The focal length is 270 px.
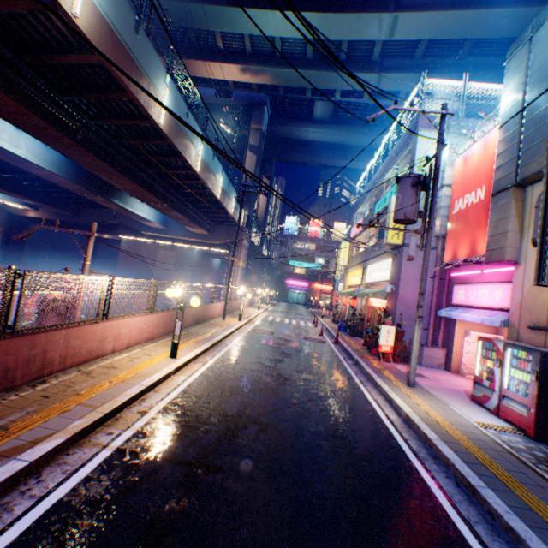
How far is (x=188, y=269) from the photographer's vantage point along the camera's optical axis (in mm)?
43125

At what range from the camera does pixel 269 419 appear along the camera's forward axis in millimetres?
5953

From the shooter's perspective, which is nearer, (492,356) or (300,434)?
(300,434)

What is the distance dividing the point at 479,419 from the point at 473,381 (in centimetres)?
183

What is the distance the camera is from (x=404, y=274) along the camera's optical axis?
13.7 metres

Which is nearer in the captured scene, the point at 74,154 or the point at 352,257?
the point at 74,154

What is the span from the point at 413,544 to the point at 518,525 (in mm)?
1544

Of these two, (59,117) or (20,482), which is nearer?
(20,482)

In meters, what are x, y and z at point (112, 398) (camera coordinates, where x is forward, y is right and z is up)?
(5.39, -3.18, -2.45)

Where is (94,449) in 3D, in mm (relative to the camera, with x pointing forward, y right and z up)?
(4141, -2711, -2659)

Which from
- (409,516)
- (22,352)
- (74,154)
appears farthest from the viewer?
(74,154)

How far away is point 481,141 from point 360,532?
13.8 meters

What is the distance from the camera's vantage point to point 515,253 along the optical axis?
344 inches

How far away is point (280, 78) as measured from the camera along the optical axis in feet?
88.2

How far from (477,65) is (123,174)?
97.1ft

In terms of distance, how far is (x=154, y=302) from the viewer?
32.7 feet

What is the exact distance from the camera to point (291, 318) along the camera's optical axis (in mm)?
28688

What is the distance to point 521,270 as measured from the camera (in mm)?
8617

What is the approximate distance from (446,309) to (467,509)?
10.3 metres

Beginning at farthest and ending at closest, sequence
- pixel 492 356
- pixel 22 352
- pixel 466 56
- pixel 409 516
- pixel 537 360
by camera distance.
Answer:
1. pixel 466 56
2. pixel 492 356
3. pixel 537 360
4. pixel 22 352
5. pixel 409 516

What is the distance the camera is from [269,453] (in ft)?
15.5

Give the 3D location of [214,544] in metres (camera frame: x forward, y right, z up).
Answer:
(2.96, -0.64, -2.92)

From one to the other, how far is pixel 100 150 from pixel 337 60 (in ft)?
45.8
